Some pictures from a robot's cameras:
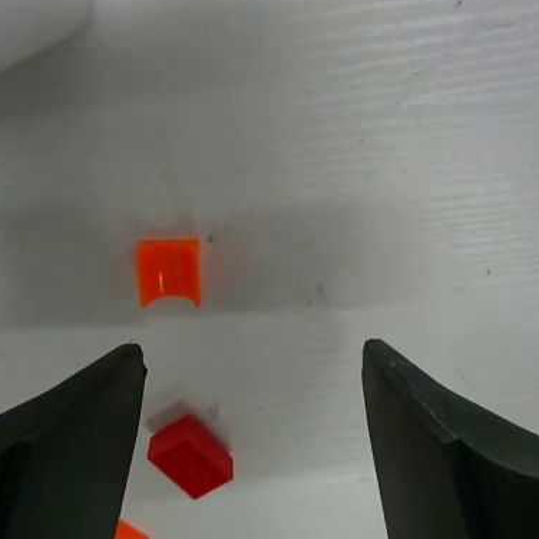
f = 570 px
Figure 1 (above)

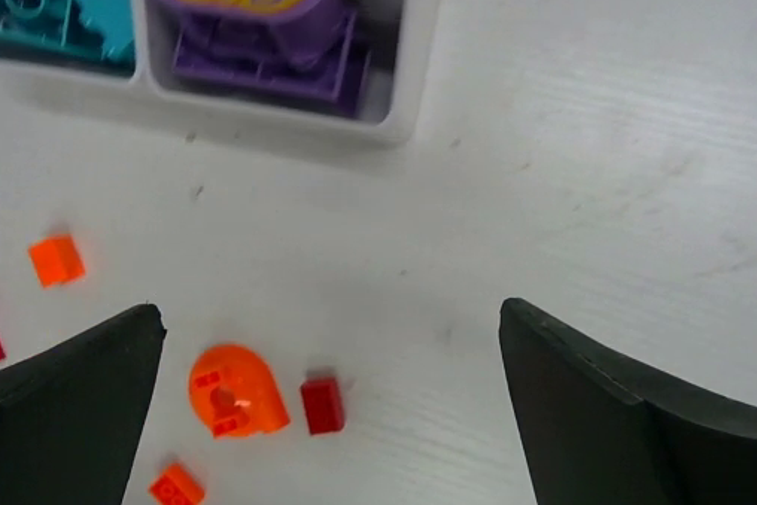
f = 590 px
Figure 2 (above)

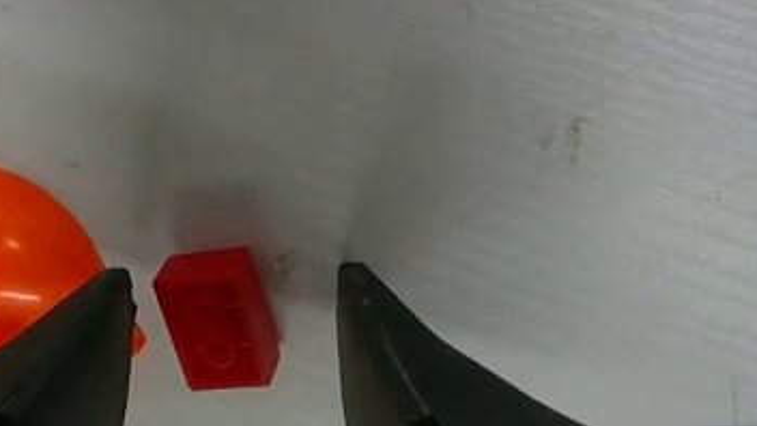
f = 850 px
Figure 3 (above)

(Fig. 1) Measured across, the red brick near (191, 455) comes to 1.0in.
